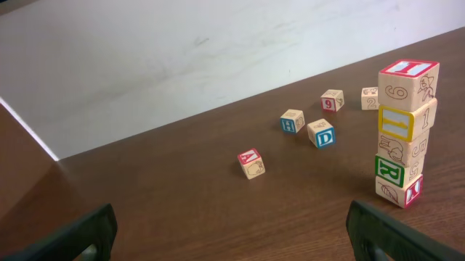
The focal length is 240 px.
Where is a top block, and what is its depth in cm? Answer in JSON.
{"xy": [408, 80], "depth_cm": 17.8}
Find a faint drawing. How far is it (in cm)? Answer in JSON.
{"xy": [401, 149], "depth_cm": 21.3}
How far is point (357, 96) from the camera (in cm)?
46.3
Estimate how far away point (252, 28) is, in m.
0.54
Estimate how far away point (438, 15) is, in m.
0.55
